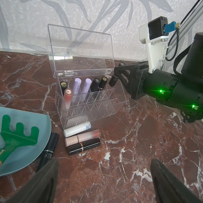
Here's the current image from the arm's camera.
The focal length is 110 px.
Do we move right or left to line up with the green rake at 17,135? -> left
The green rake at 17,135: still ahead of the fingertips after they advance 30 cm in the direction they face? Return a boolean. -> False
